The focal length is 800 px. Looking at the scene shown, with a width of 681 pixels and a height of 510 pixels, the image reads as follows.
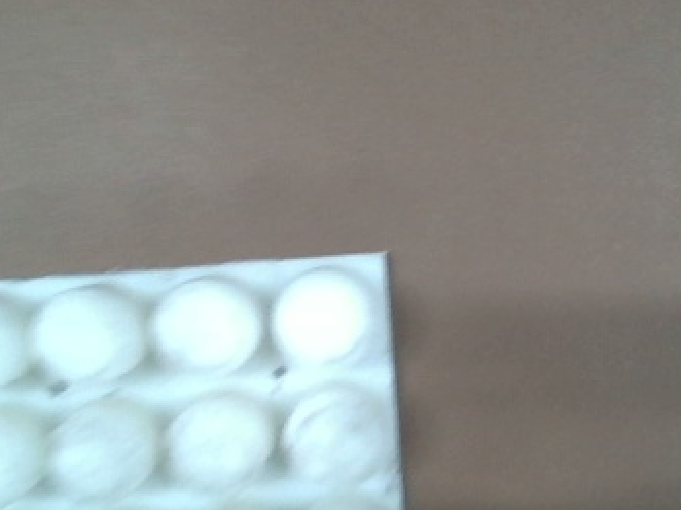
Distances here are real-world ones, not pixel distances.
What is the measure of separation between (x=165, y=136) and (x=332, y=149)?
0.048 meters

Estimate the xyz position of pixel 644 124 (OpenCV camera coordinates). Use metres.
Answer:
(0.085, -0.036, 0.221)

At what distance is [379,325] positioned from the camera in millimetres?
222

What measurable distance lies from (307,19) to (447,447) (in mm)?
128

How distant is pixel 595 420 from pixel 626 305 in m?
0.034

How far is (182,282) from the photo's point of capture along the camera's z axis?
210 millimetres

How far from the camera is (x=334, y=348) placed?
0.206 metres

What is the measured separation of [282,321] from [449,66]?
8.5cm

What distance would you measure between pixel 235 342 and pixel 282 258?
32 mm

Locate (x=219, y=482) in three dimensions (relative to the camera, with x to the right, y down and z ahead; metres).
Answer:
(-0.033, 0.062, 0.214)

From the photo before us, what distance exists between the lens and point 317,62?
22.6cm

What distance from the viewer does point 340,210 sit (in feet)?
0.746

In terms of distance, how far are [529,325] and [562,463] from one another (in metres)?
0.041

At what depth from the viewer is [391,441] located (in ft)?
0.714

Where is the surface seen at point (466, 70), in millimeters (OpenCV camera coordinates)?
(35, -51, 223)

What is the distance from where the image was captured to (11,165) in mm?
232

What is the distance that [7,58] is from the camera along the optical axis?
9.09 inches

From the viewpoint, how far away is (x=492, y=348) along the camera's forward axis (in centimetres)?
22.6
